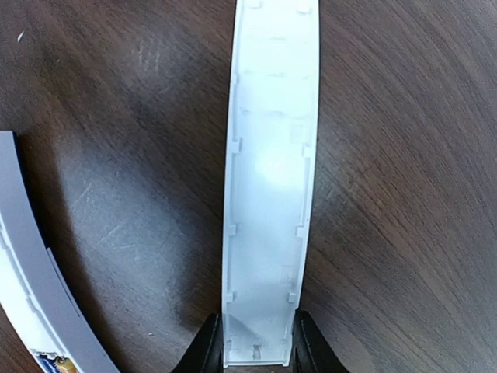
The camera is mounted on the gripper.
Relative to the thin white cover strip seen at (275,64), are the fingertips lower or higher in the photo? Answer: Lower.
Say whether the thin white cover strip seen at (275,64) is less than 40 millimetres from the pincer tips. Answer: No.
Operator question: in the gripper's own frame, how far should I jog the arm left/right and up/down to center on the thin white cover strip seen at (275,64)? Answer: 6 millimetres to the right and 91 millimetres up.
